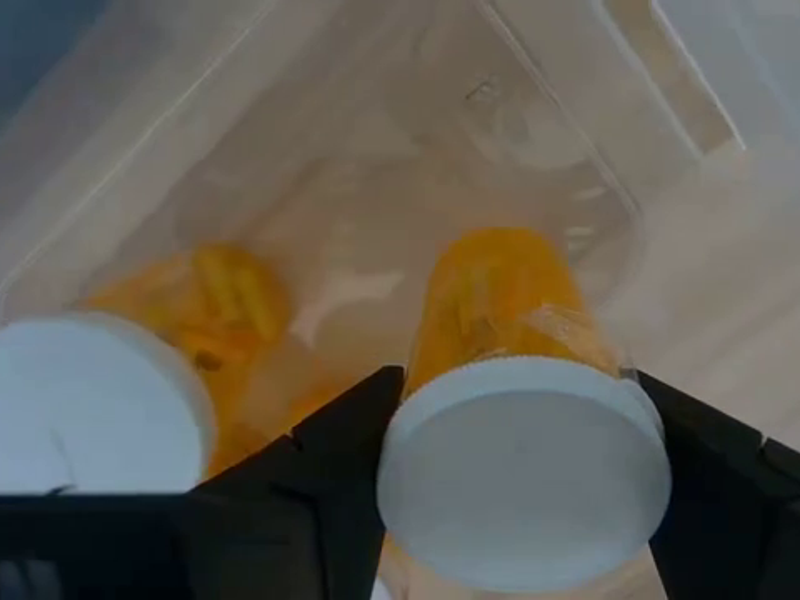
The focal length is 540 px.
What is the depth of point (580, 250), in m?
0.149
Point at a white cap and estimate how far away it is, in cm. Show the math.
Location: (522, 485)
Edge pixels: (379, 474), (669, 474)
Size in the image = 669 - 379 = 290 px
True size: about 4.0 cm
Depth = focal length * true size / size in the image = 540 * 4.0 / 290 = 7.4 cm
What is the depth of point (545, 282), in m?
0.110
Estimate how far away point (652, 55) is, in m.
0.133
